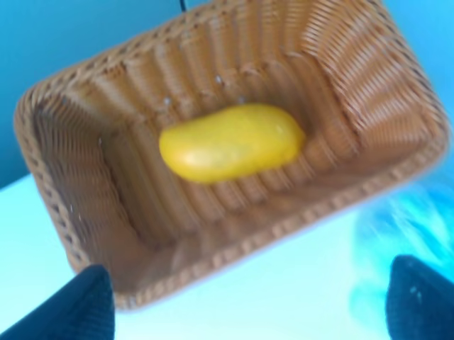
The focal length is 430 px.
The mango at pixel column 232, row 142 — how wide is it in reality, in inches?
About 2.5 in.
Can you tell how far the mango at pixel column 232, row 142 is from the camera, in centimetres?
About 37.8 cm.
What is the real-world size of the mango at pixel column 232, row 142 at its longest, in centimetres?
About 12.6 cm.
